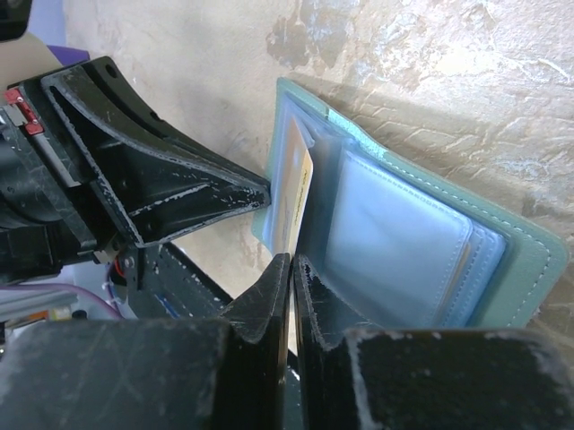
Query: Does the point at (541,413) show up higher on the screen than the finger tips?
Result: no
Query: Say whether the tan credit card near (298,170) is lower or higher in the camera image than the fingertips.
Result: higher
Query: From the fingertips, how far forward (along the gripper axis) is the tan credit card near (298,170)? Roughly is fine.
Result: 2 in
